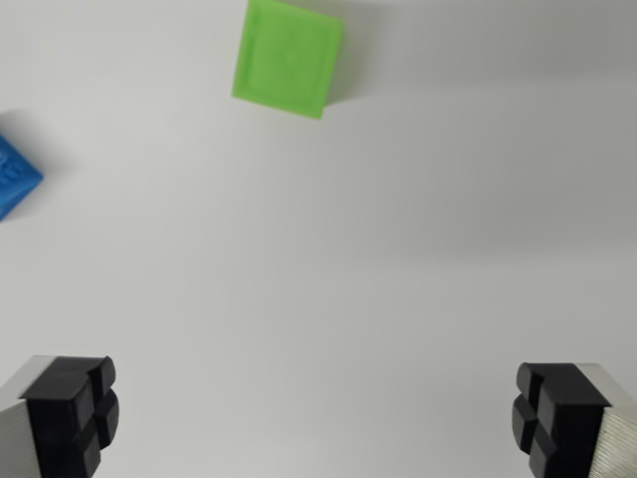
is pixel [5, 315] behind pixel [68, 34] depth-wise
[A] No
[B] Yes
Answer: [B] Yes
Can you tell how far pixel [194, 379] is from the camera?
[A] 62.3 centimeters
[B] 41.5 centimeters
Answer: [B] 41.5 centimeters
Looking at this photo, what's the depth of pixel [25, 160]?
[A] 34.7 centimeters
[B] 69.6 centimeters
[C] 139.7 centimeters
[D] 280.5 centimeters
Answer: [A] 34.7 centimeters
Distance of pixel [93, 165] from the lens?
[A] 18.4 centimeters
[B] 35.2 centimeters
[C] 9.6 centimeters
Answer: [B] 35.2 centimeters
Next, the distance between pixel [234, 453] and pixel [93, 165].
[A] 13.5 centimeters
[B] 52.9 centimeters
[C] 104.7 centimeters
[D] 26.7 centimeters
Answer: [D] 26.7 centimeters
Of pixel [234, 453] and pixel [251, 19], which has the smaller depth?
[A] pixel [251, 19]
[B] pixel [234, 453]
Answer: [A] pixel [251, 19]
